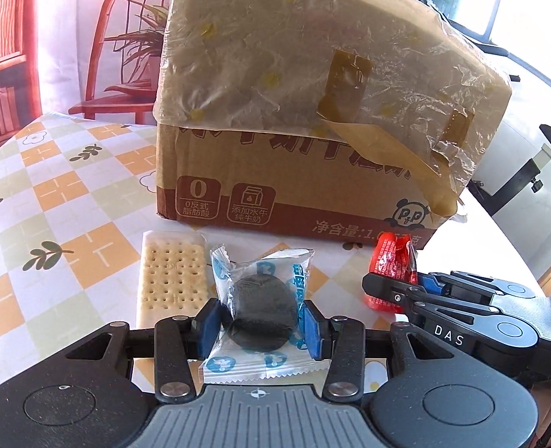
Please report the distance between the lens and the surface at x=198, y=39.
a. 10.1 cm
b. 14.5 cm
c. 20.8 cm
b.
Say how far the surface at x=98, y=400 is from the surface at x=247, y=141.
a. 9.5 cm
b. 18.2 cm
b.
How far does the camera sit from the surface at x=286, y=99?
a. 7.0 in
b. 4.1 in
a.
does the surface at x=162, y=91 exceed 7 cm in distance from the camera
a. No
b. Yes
b.
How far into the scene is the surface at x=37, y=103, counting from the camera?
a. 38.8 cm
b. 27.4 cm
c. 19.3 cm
a.
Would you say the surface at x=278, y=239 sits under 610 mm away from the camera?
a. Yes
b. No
a.
